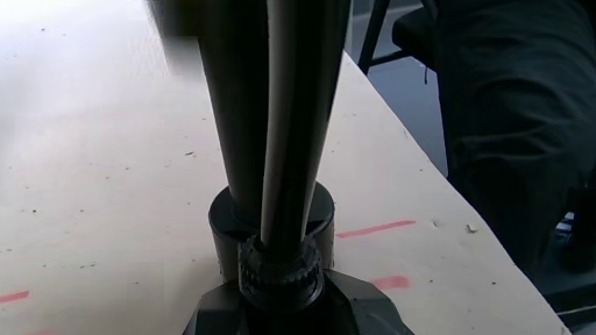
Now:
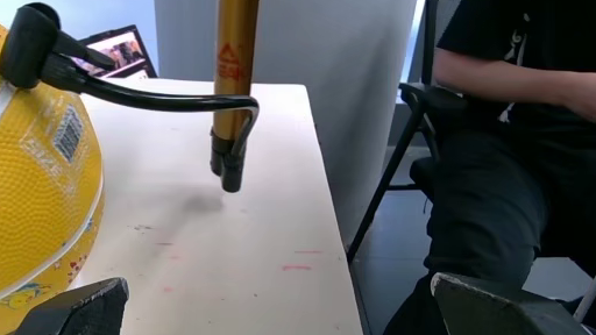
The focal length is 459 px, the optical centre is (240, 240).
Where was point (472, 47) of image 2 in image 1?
out of view
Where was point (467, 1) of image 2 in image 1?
out of view
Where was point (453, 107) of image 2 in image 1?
out of view
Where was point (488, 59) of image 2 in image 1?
out of view
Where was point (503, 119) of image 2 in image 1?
out of view
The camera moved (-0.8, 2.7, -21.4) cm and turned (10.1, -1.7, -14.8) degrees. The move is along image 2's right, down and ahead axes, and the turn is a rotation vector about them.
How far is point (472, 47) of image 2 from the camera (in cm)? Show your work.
Match in image 1: out of view, so can't triangulate
Depth by eye ≈ 90.1 cm
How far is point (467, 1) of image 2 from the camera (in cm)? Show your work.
Match in image 1: out of view, so can't triangulate
Depth by eye ≈ 90.2 cm
